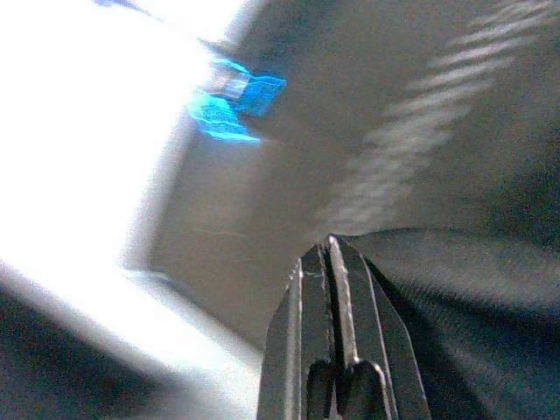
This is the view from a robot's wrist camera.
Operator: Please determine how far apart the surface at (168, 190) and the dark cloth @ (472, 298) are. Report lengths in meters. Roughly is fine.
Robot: Close to 0.23 meters.
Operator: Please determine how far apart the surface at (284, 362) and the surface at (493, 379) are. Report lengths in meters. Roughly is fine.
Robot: Close to 0.06 meters.
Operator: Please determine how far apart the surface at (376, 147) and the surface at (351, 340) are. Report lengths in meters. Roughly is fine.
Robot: Close to 0.22 meters.
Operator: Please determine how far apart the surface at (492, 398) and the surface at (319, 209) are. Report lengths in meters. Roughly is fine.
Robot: Close to 0.19 meters.
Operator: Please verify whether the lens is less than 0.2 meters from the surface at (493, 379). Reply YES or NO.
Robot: YES
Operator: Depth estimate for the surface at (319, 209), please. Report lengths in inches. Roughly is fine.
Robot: Depth: 11 inches.
